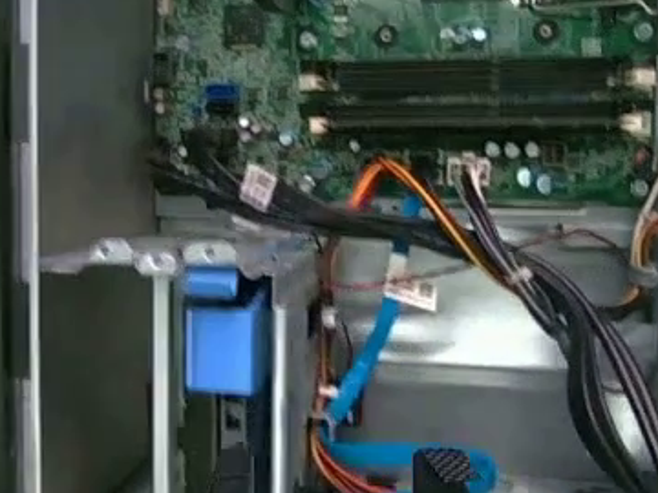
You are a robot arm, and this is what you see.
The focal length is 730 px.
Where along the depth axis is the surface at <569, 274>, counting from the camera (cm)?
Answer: Approximately 36.4 cm.
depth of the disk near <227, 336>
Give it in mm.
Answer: The camera is 232 mm from the disk near <227, 336>.
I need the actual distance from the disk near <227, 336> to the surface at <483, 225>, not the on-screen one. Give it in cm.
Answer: Roughly 12.7 cm in a straight line.
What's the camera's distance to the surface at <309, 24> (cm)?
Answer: Its depth is about 35.9 cm.
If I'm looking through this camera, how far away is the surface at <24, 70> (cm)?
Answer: About 22.4 cm from the camera.
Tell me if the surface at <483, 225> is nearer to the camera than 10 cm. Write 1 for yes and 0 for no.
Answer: 0
